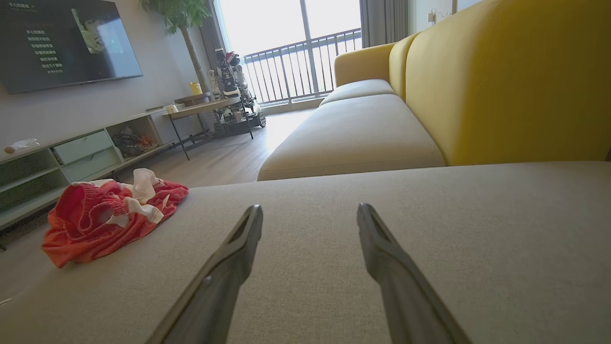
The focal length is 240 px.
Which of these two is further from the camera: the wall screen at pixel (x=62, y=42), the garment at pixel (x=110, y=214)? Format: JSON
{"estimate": "wall screen"}
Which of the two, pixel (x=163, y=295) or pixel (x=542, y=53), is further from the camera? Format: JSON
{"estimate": "pixel (x=542, y=53)"}
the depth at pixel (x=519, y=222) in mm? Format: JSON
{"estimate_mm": 277}
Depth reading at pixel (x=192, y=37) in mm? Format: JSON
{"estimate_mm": 3397}
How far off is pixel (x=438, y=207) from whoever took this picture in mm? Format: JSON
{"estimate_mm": 329}
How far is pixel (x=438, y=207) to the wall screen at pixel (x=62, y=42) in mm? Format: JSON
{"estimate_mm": 3043}
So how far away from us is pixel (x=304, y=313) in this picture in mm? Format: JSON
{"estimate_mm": 233}
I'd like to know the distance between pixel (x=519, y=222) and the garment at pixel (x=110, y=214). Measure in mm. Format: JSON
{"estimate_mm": 607}
